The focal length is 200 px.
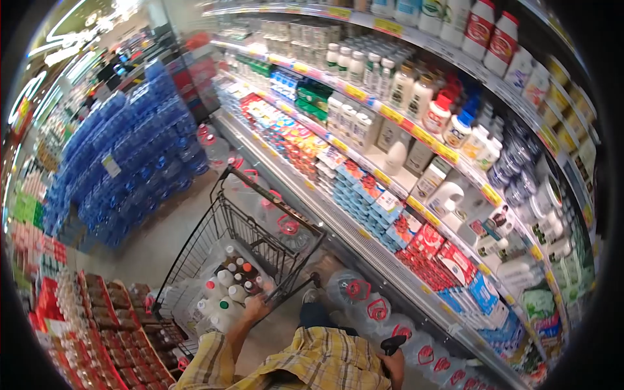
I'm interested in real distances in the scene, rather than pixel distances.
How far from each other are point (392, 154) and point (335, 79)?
0.380m

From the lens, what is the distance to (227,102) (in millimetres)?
1457

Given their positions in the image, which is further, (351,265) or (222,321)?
(351,265)

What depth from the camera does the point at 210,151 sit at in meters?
1.599

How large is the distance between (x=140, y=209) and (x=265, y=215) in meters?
1.383

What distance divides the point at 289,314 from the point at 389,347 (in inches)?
34.47

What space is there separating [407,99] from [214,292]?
42.40 inches

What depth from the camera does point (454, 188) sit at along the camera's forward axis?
567 mm

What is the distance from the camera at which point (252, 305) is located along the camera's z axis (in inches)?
22.93

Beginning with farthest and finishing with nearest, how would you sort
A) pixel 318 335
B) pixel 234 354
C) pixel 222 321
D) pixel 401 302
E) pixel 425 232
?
pixel 401 302, pixel 425 232, pixel 222 321, pixel 318 335, pixel 234 354

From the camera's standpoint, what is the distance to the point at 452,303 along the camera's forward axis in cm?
75.8

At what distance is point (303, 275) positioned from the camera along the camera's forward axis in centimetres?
134.1

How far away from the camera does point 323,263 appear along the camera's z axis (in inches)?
53.15

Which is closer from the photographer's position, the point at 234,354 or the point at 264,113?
the point at 234,354

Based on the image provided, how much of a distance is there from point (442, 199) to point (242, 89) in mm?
1397

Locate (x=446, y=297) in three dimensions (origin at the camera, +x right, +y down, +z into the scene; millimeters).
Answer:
(794, 609, 791)

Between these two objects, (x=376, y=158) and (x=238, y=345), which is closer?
(x=238, y=345)

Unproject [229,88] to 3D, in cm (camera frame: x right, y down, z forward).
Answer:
(-55.6, -73.5, 125.1)

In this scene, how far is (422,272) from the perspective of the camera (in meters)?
0.864

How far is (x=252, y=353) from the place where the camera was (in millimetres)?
849

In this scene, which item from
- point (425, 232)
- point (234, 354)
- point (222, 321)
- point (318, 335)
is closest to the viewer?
point (234, 354)

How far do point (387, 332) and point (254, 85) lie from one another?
174.8 centimetres

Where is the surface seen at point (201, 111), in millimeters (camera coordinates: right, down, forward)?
(-1110, -826, 1805)
